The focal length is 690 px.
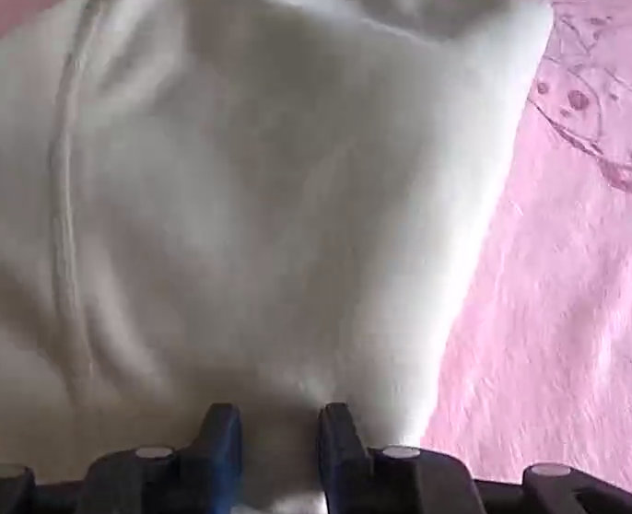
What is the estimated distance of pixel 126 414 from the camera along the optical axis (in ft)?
0.484

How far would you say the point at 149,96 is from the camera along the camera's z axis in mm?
219

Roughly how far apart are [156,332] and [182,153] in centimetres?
6.3

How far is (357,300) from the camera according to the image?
165 millimetres

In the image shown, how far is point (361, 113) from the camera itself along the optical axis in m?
0.208

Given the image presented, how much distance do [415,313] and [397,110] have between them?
0.232 ft

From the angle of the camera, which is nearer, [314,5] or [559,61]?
[314,5]

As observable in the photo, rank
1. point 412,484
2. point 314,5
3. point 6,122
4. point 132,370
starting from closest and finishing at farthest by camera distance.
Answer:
point 412,484 < point 132,370 < point 6,122 < point 314,5

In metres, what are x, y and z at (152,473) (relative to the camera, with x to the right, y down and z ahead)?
(-0.023, 0.031, 0.093)

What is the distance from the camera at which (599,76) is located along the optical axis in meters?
0.316

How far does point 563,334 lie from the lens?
0.219 meters

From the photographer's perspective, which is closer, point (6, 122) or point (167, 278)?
point (167, 278)

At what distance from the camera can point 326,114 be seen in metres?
0.209

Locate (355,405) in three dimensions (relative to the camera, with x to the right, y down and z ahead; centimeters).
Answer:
(0.9, 3.3, 14.9)

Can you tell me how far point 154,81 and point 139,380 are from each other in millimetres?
114

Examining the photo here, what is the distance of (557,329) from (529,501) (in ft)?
0.467

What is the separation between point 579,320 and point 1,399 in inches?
7.14

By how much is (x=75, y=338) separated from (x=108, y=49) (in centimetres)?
11.5

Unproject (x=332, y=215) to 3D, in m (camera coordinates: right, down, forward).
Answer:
(0.004, -0.011, 0.188)

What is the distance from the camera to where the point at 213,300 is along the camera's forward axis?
0.173 metres

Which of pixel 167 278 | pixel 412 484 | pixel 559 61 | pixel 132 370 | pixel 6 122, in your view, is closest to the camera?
pixel 412 484

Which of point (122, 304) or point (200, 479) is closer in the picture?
point (200, 479)

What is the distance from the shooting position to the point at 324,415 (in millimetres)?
137
